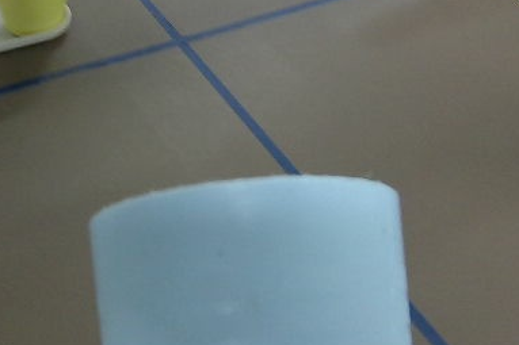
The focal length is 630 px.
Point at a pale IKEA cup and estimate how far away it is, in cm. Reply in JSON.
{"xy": [255, 311], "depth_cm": 11.4}
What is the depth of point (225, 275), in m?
0.115
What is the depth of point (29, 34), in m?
0.592
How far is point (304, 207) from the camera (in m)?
0.117
